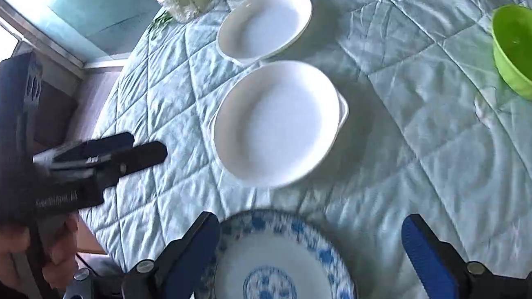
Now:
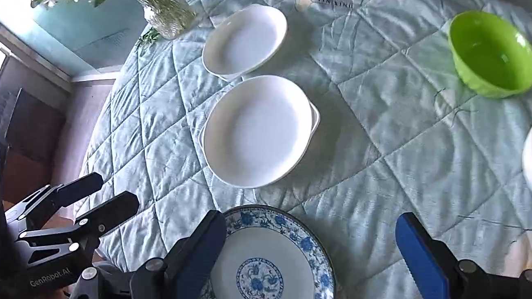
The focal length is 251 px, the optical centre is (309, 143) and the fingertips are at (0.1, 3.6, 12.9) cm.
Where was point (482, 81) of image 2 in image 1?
[525, 81]
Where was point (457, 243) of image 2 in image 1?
[492, 259]
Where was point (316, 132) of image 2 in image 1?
[343, 127]
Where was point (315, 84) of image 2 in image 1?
[342, 73]
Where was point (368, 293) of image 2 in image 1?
out of view
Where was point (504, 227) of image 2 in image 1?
out of view
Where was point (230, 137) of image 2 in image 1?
[243, 128]
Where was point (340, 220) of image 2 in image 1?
[366, 229]
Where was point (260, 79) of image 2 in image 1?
[279, 65]
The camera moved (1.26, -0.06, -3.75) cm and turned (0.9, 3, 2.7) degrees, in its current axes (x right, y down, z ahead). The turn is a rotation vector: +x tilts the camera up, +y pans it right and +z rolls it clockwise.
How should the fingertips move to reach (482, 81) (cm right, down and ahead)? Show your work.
Match in image 1: (525, 81)
Lens distortion: too large to triangulate
Depth ≈ 21.2 cm
Right of the camera ≈ 18.1 cm
Down from the camera ≈ -6.5 cm
From the fingertips = (right, down, depth) - fingertips = (18.1, -6.5, 21.2) - (0.1, 3.6, 12.9) = (18.0, -10.1, 8.3) cm
If I closed now, would that point be between the fingertips? no
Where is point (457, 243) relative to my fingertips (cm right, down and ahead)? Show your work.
Match in image 1: (492, 259)
Lens distortion: too large to triangulate
Depth ≈ 21.2 cm
Right of the camera ≈ 15.3 cm
Down from the camera ≈ 10.3 cm
From the fingertips = (right, down, depth) - fingertips = (15.3, 10.3, 21.2) - (0.1, 3.6, 12.9) = (15.2, 6.7, 8.3) cm
If I closed now, would that point be between the fingertips? no
